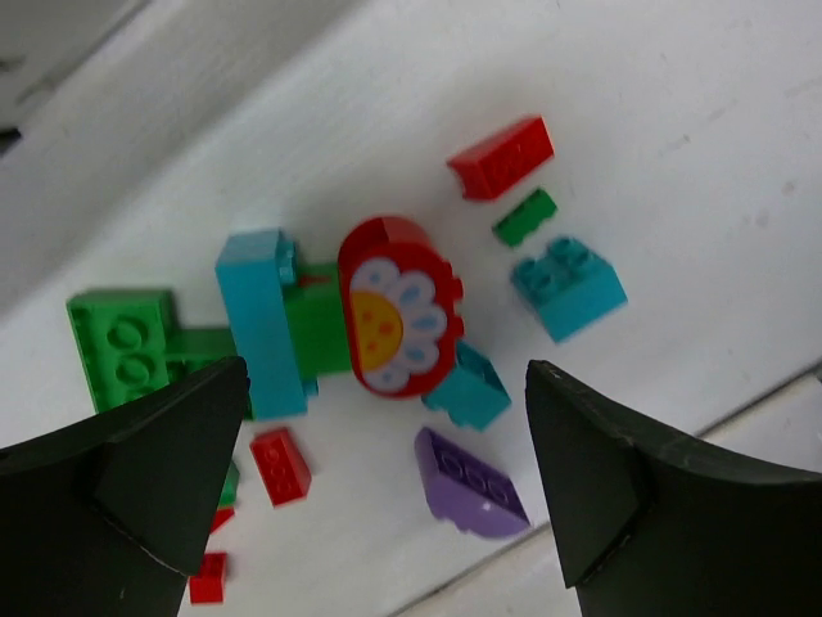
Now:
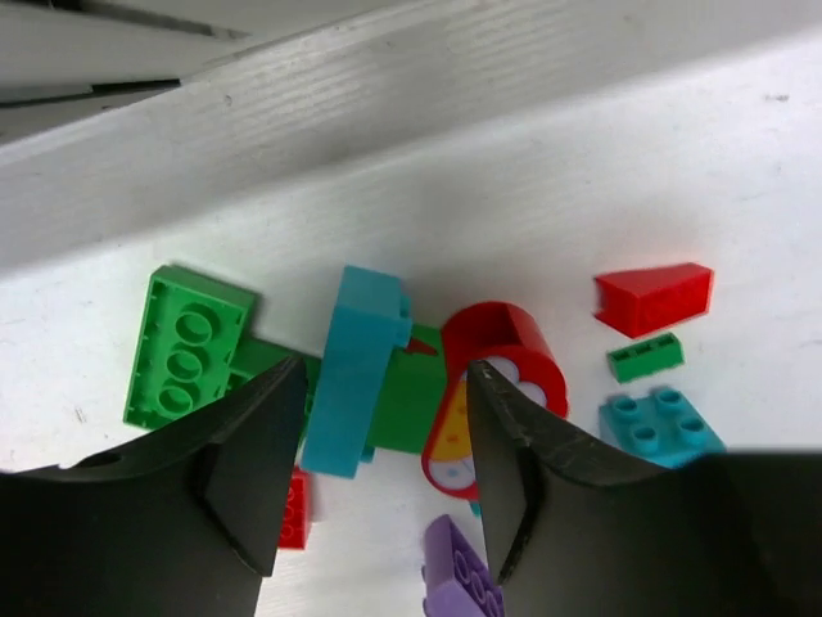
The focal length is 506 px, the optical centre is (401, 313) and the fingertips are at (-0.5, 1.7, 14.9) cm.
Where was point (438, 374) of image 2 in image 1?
[332, 293]
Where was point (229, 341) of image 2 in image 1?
[158, 337]
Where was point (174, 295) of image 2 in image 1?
[96, 315]
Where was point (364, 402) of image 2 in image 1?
[281, 342]
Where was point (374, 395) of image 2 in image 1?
[286, 332]
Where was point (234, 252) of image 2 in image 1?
[133, 260]
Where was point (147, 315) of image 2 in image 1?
[79, 342]
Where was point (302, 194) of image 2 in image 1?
[165, 189]
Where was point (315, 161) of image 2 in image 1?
[160, 155]
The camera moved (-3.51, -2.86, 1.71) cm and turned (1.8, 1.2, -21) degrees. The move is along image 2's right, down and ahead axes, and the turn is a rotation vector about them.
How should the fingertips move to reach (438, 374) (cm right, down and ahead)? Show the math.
Same point in image 1: (332, 293)
Lens distortion: small
Corrected for the turn = (332, 293) rotated by (-1.8, -1.2, 21) degrees = (330, 283)
Parallax in x = 330 − 438 = -108 px
Pixels from centre = 330 − 401 = -71 px
Depth = (focal length × move right − pixels from centre × move ahead) ÷ parallax = (506 × (-3.51) − (-71) × 1.71) ÷ (-108) = (-1776.06 − (-121.41)) ÷ (-108) = -1654.65 ÷ (-108) = 15.3 cm
Right of the camera = (x − centre x) × depth ÷ focal length = (438 − 401) × 15.3 ÷ 506 = 1.1 cm
Down from the camera = (y − centre y) × depth ÷ focal length = (374 − 313) × 15.3 ÷ 506 = 1.8 cm
From the fingertips = (right, down, depth) − fingertips = (1.1, 1.8, 15.3) − (-0.5, 1.7, 14.9) = (1.6, 0.1, 0.4) cm
If I closed now, would that point be between the fingertips? yes
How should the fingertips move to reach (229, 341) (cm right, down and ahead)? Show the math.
Same point in image 1: (158, 337)
Lens distortion: small
Corrected for the turn = (158, 337) rotated by (-1.8, -1.2, 21) degrees = (150, 261)
Parallax in y = 261 − 341 = -80 px
Pixels from centre = 261 − 313 = -52 px
Depth = (focal length × move down − pixels from centre × move ahead) ÷ parallax = (506 × (-2.86) − (-52) × 1.71) ÷ (-80) = (-1447.16 − (-88.92)) ÷ (-80) = -1358.24 ÷ (-80) = 17.0 cm
Right of the camera = (x − centre x) × depth ÷ focal length = (229 − 401) × 17.0 ÷ 506 = -5.8 cm
Down from the camera = (y − centre y) × depth ÷ focal length = (341 − 313) × 17.0 ÷ 506 = 0.9 cm
From the fingertips = (right, down, depth) − fingertips = (-5.8, 0.9, 17.0) − (-0.5, 1.7, 14.9) = (-5.3, -0.8, 2.1) cm
If I closed now, would that point be between the fingertips? no
